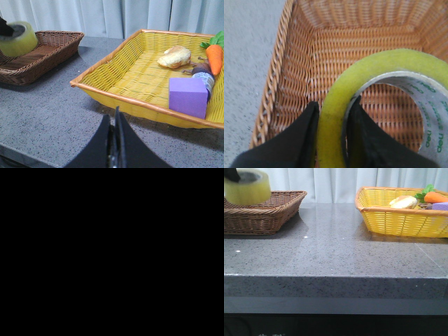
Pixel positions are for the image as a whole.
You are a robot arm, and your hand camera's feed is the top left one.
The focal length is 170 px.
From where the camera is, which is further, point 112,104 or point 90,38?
point 90,38

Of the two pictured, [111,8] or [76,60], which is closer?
[76,60]

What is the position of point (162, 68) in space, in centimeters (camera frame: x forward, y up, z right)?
(50.7, 3.3, 15.3)

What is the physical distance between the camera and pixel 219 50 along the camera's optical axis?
45.2 cm

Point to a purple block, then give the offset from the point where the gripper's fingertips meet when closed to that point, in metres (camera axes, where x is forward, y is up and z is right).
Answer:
(187,96), offset (0.176, 0.004, 0.126)

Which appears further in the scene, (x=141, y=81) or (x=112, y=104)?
(x=141, y=81)

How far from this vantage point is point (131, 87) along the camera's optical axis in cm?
43.4

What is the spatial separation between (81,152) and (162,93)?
36.2cm

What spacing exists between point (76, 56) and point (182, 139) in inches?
18.69

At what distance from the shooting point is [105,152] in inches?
2.81

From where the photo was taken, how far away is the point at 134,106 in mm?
300

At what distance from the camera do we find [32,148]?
12.06 inches

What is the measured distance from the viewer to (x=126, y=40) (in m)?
0.56

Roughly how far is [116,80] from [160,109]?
20.3 cm

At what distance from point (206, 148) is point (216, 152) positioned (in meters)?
0.01

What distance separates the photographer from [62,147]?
0.30 m

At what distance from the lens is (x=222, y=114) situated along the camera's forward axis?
27.5 centimetres

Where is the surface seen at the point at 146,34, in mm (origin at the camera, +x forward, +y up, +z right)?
(605, 158, 125)
